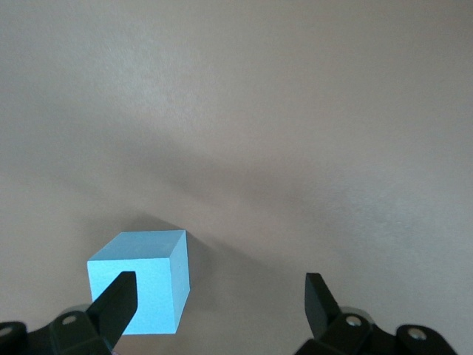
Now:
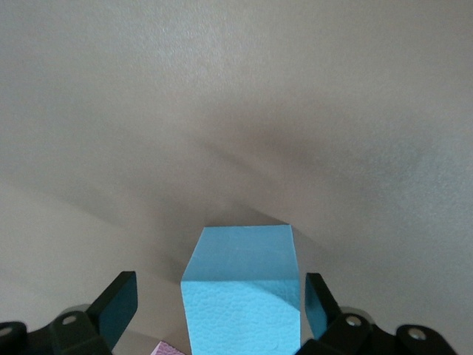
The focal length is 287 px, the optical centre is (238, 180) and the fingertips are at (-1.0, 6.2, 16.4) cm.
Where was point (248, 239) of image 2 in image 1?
[149, 238]
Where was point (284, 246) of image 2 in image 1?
[172, 241]
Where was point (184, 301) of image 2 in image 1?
[89, 276]
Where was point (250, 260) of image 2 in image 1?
[142, 249]
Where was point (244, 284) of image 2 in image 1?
[131, 262]
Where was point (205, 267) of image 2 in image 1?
[109, 253]
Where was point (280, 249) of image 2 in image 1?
[167, 242]
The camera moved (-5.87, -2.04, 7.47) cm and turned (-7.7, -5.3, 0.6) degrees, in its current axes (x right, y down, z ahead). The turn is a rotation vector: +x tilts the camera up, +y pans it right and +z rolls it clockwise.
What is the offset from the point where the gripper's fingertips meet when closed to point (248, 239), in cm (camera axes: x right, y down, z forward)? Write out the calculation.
Match in image 1: (149, 238)
Lens distortion: small
Without the rotation = (149, 238) rotated by (7.7, 5.3, -0.6) degrees = (179, 199)
Shift in x = 179 − 248 = -69 px
Pixels from centre = 179 − 238 = -59 px
Depth = (focal length × move right − pixels from centre × move ahead) ÷ shift = (287 × (-5.87) − (-59) × 7.47) ÷ (-69) = (-1684.69 − (-440.73)) ÷ (-69) = -1243.96 ÷ (-69) = 18.0 cm
Right of the camera = (x − centre x) × depth ÷ focal length = (248 − 238) × 18.0 ÷ 287 = 0.6 cm
Down from the camera = (y − centre y) × depth ÷ focal length = (239 − 180) × 18.0 ÷ 287 = 3.7 cm
Offset = (right, down, depth) − fingertips = (0.6, 3.7, 18.0) − (-1.0, 6.2, 16.4) = (1.6, -2.5, 1.6) cm
Between the fingers? no
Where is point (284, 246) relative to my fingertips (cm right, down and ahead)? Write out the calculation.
Match in image 1: (172, 241)
Lens distortion: small
Without the rotation = (172, 241) rotated by (7.7, 5.3, -0.6) degrees = (201, 201)
Shift in x = 201 − 284 = -83 px
Pixels from centre = 201 − 238 = -37 px
Depth = (focal length × move right − pixels from centre × move ahead) ÷ shift = (287 × (-5.87) − (-37) × 7.47) ÷ (-83) = (-1684.69 − (-276.39)) ÷ (-83) = -1408.3 ÷ (-83) = 17.0 cm
Right of the camera = (x − centre x) × depth ÷ focal length = (284 − 238) × 17.0 ÷ 287 = 2.7 cm
Down from the camera = (y − centre y) × depth ÷ focal length = (246 − 180) × 17.0 ÷ 287 = 3.9 cm
Offset = (right, down, depth) − fingertips = (2.7, 3.9, 17.0) − (-1.0, 6.2, 16.4) = (3.7, -2.3, 0.6) cm
Between the fingers? no
